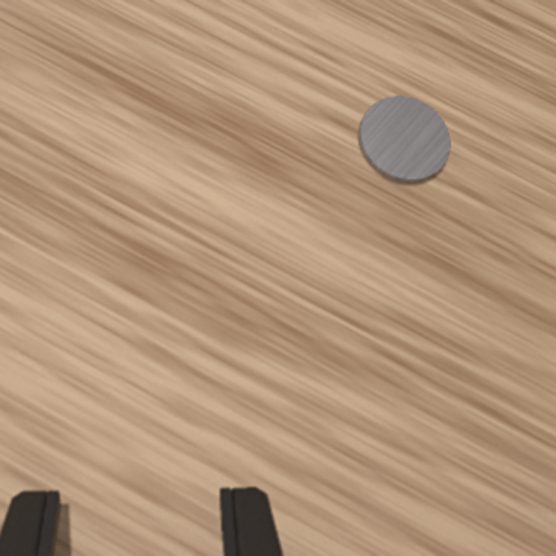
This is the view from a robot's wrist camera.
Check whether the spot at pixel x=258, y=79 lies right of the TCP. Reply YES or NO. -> YES.
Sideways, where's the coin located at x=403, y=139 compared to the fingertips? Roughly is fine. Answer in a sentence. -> To line the gripper up with the coin located at x=403, y=139, it needs to move 6 cm to the right.
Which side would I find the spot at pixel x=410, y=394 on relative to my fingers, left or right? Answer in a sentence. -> From the hand's current position, the spot at pixel x=410, y=394 is to the right.
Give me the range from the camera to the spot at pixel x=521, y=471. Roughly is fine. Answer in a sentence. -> The distance from the camera to the spot at pixel x=521, y=471 is 15 cm.
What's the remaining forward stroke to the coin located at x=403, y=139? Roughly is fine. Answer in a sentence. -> In the pointing direction, the distance still to close between the jaws and the coin located at x=403, y=139 is 7 cm.
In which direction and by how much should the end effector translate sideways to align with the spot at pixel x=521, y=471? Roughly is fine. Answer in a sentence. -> I need to move sideways to line up with the spot at pixel x=521, y=471, and the move is 8 cm to the right.
